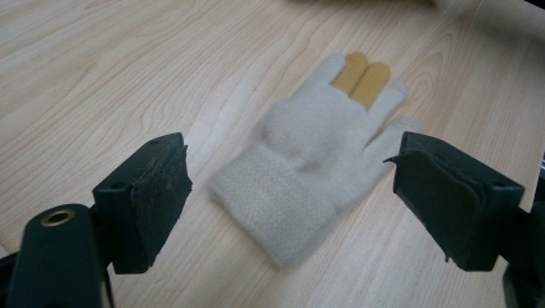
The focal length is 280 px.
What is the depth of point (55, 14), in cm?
25.7
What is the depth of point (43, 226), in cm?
6.4
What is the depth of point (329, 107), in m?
0.214
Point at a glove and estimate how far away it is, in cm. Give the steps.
Position in the image: (307, 171)
Opposite edges: (273, 107), (363, 196)
Apparent size = sqrt((363 - 273)^2 + (196 - 107)^2) = 127 px
True size ≈ 9.1 cm
Distance from the camera = focal length * true size / apparent size = 280 * 9.1 / 127 = 20.1 cm
